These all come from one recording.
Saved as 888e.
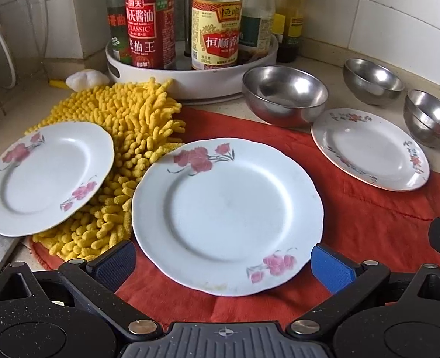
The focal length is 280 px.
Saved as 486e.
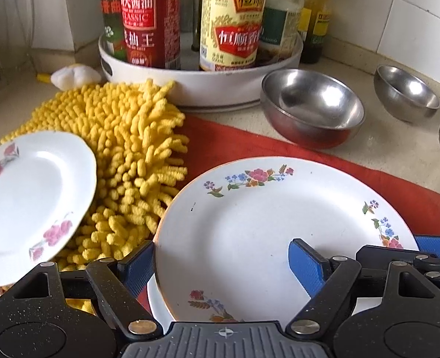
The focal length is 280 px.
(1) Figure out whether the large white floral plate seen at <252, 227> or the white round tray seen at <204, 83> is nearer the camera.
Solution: large white floral plate
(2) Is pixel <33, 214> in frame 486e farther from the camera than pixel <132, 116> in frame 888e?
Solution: Nope
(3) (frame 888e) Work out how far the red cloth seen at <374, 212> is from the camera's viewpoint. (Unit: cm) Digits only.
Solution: 25.8
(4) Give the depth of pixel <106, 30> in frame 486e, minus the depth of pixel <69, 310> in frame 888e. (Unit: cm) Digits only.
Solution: 22.7
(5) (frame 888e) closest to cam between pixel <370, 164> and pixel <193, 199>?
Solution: pixel <193, 199>
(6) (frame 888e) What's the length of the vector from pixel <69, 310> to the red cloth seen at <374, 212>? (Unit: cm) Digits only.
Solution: 28.3
